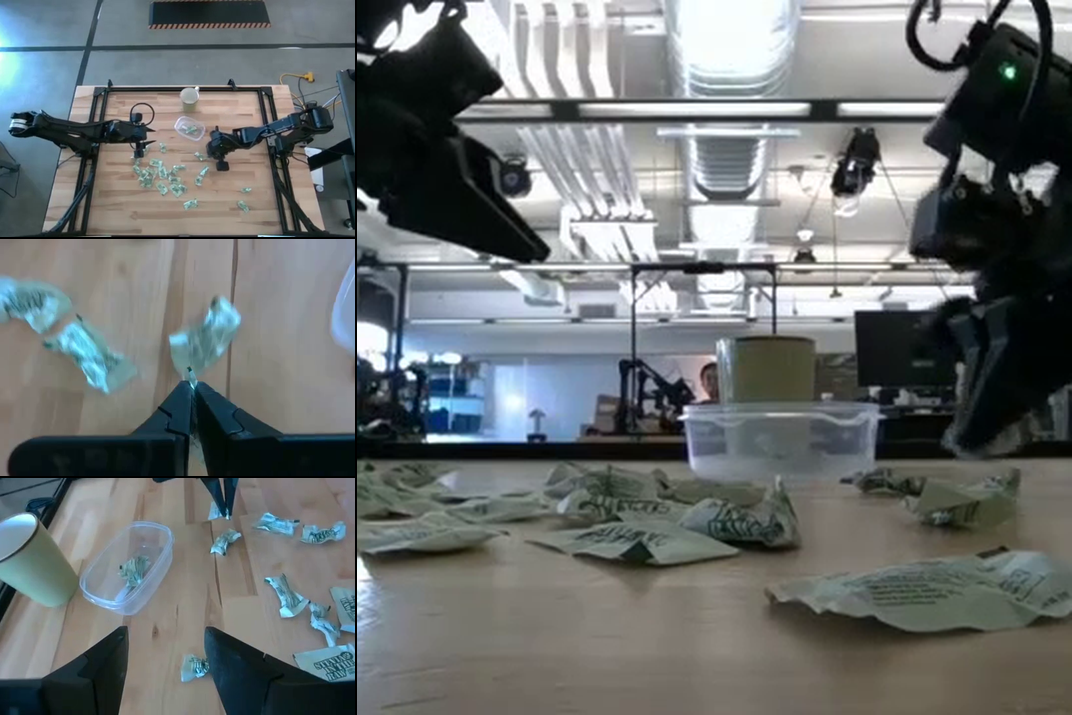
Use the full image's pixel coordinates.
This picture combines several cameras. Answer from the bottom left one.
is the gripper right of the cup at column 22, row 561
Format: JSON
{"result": true}

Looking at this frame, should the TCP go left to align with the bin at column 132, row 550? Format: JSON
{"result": true}

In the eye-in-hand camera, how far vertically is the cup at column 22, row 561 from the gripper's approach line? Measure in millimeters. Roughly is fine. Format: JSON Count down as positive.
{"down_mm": -10}

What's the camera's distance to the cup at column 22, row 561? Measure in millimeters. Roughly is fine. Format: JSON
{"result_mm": 258}

